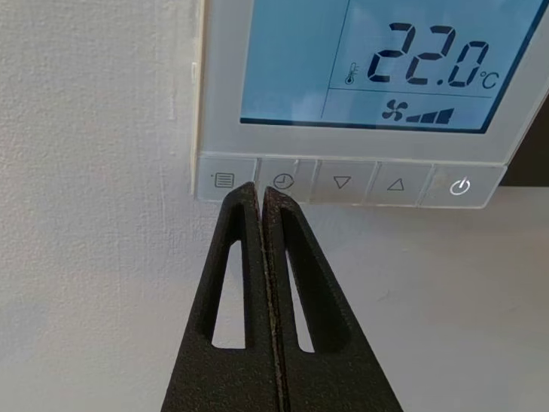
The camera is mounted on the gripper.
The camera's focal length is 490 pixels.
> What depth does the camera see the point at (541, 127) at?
About 15 cm
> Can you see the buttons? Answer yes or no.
Yes
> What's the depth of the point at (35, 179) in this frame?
About 14 cm
